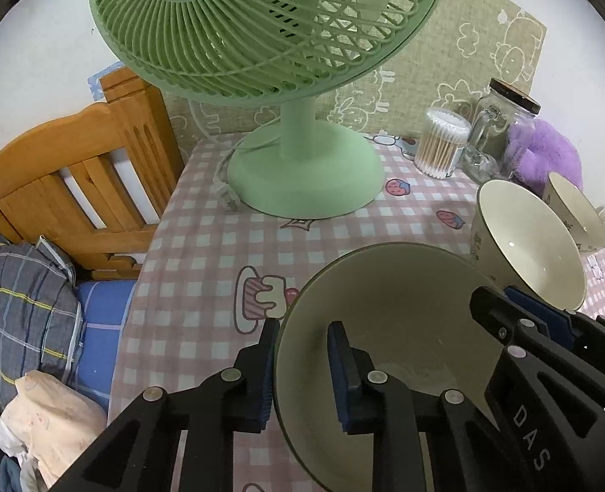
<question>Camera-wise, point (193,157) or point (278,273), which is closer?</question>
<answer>point (278,273)</answer>
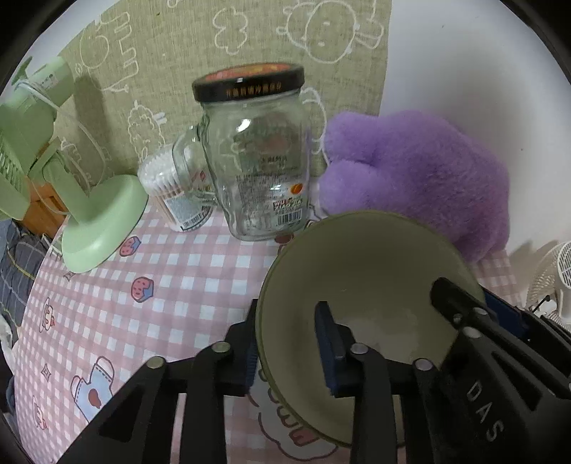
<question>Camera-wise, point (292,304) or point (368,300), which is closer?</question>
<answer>point (292,304)</answer>
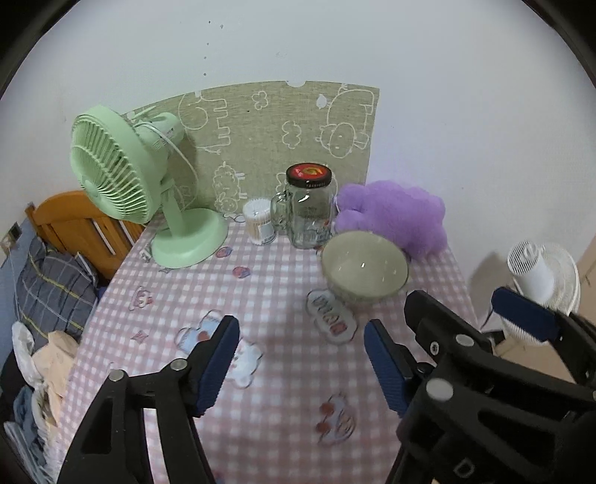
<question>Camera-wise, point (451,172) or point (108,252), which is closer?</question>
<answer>point (451,172)</answer>
